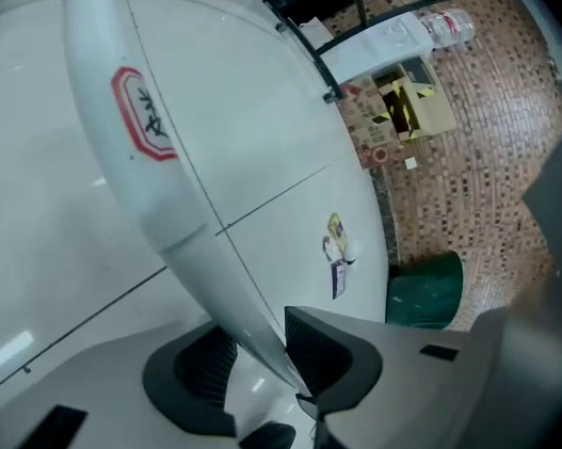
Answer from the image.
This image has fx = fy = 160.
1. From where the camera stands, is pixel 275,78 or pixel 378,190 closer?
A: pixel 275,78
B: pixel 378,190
A: pixel 275,78
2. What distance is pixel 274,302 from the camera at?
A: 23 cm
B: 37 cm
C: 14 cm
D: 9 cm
A: 23 cm
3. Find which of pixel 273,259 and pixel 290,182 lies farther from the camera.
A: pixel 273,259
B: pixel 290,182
B: pixel 290,182
